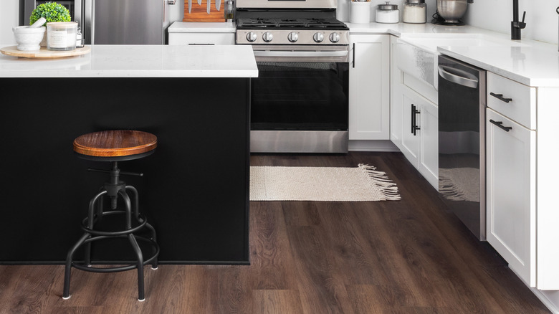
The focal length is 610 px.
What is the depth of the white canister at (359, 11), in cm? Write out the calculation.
Opposite edges: (361, 0), (361, 23)
Real size ≈ 19.3 cm
Size in the image = 23 - 0 = 23 px
Distance = focal length · real size / size in the image = 610 · 19.3 / 23 = 511.9 cm
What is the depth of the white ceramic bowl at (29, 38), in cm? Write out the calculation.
Opposite edges: (12, 31), (45, 31)
Real size ≈ 13.8 cm
Size in the image = 45 - 12 = 33 px
Distance = focal length · real size / size in the image = 610 · 13.8 / 33 = 255.1 cm
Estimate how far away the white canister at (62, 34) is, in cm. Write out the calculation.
Opposite edges: (46, 35), (77, 35)
Real size ≈ 12.9 cm
Size in the image = 77 - 46 = 31 px
Distance = focal length · real size / size in the image = 610 · 12.9 / 31 = 253.8 cm
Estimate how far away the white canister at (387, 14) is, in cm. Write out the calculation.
Opposite edges: (375, 12), (399, 12)
Real size ≈ 18.9 cm
Size in the image = 399 - 375 = 24 px
Distance = focal length · real size / size in the image = 610 · 18.9 / 24 = 480.4 cm
